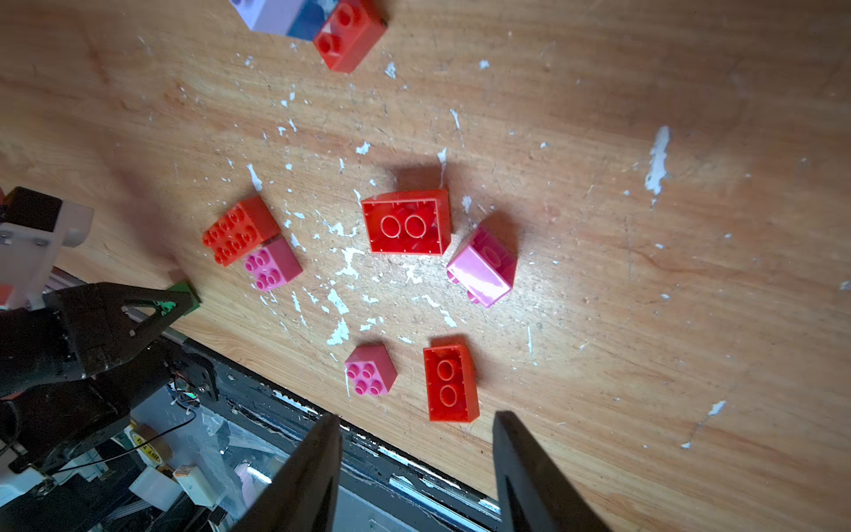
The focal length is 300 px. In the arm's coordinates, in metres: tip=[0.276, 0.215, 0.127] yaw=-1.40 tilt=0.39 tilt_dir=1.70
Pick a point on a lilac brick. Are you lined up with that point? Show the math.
Lilac brick: at (483, 267)
Going straight down, the gripper lands at: (475, 295)
Offset right in the image: about 0.002 m
Offset up in the image: about 0.017 m
Image right, in the arm's axes = (cos(yaw), sin(yaw)) = (cos(-1.40), sin(-1.40)) = (0.170, -0.985)
Image up, in the arm's axes = (-sin(yaw), cos(yaw)) = (0.985, 0.170)
Move = offset right * image right + offset up * image up = 0.002 * (0.170, -0.985) + 0.017 * (0.985, 0.170) = (0.017, 0.001) m
Target = tip + move = (0.276, 0.215) + (0.017, 0.001) = (0.293, 0.216) m
Distance to move = sqrt(0.017^2 + 0.001^2) = 0.017 m
Lined up (within 0.02 m)? 0.017 < 0.02, so yes
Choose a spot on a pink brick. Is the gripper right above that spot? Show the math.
Pink brick: at (273, 267)
Going straight down, the gripper lands at: (475, 295)
Offset right in the image: about -0.164 m
Offset up in the image: about -0.021 m, ignoring height (the point only appears above the landing spot because of the viewpoint)
Image right, in the arm's axes = (cos(yaw), sin(yaw)) = (cos(-1.40), sin(-1.40)) = (0.170, -0.985)
Image up, in the arm's axes = (-sin(yaw), cos(yaw)) = (0.985, 0.170)
Move = offset right * image right + offset up * image up = -0.164 * (0.170, -0.985) + (-0.021) * (0.985, 0.170) = (-0.049, 0.158) m
Target = tip + move = (0.276, 0.215) + (-0.049, 0.158) = (0.227, 0.373) m
Distance to move = sqrt((-0.049)^2 + 0.158^2) = 0.165 m
Lined up (within 0.02 m)? 0.165 >= 0.02, so no
